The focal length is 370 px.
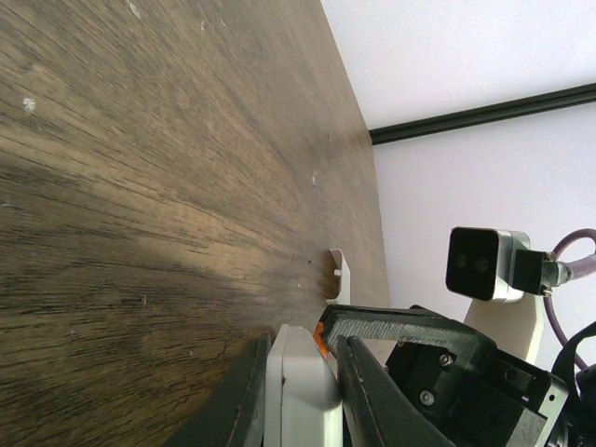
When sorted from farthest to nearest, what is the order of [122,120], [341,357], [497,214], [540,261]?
[497,214]
[540,261]
[122,120]
[341,357]

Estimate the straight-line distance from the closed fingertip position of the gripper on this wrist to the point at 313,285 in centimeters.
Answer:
17.5

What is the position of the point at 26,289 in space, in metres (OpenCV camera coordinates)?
(-0.058, 0.013, 0.076)

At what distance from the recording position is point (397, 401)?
6.2cm

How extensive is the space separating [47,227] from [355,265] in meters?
0.38

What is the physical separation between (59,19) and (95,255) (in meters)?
0.06

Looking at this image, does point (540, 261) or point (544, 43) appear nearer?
point (540, 261)

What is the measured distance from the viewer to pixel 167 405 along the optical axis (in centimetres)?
11.1

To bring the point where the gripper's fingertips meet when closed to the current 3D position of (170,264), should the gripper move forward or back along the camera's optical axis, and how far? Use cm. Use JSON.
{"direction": "forward", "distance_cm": 2.6}

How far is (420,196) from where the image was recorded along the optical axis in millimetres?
823

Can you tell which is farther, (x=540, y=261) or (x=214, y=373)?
(x=540, y=261)

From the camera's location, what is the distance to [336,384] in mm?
66

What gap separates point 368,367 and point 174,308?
72mm

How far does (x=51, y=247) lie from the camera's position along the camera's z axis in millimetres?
83

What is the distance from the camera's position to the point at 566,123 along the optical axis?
76.2 centimetres

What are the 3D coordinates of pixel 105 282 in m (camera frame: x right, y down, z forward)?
(-0.052, 0.015, 0.096)

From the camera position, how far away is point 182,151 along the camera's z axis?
0.14 meters

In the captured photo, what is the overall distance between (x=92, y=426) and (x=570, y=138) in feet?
3.07

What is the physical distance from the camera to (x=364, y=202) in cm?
59.2

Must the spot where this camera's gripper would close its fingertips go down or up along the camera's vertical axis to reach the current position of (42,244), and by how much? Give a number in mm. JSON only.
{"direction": "up", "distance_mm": 31}

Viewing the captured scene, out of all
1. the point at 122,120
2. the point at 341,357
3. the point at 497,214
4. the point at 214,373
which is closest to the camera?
the point at 341,357

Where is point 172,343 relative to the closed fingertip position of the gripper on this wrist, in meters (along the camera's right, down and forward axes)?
(-0.042, 0.003, 0.022)

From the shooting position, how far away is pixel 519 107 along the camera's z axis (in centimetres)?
78.2

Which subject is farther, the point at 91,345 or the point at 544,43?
the point at 544,43

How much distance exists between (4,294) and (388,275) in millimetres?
773

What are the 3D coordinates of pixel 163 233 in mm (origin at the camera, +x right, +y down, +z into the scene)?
(-46, 2, 120)

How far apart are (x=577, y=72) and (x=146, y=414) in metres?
0.91
